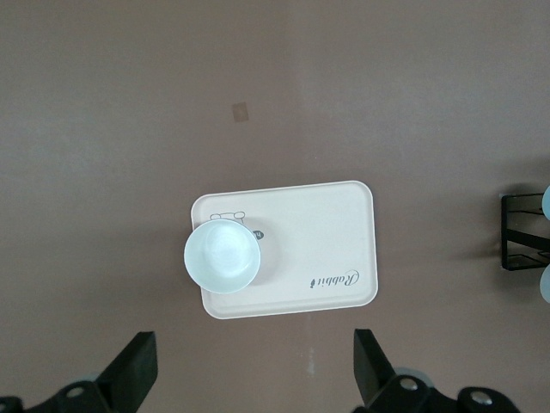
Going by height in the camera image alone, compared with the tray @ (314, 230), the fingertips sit lower.
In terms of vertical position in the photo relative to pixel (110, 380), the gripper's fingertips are further up.
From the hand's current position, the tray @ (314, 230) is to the right.
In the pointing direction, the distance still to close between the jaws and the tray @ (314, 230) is 406 millimetres.
